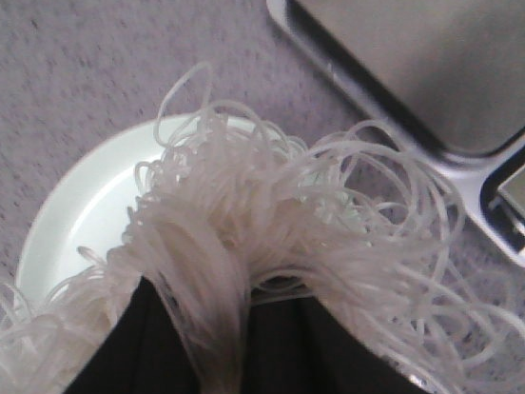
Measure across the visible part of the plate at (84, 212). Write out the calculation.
Actual size: about 11.4 cm
Opposite edges: (31, 300), (150, 121)
Apparent size = sqrt((150 - 31)^2 + (300 - 121)^2) = 215 px
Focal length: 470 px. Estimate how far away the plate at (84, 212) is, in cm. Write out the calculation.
Depth = focal length * actual size / apparent size = 470 * 11.4 / 215 = 24.9 cm
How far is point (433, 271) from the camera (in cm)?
22.1
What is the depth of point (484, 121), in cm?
21.1
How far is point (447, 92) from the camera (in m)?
0.217
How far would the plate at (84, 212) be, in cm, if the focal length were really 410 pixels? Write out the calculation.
Depth = focal length * actual size / apparent size = 410 * 11.4 / 215 = 21.7 cm
